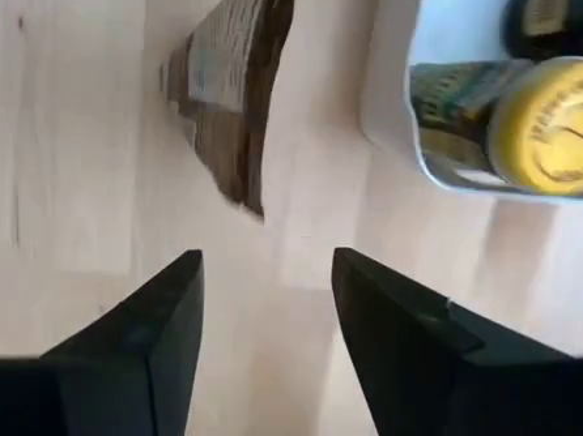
How far must the fingertips go to be at the white tray at 441,9 (inches)? Number only. 8.0
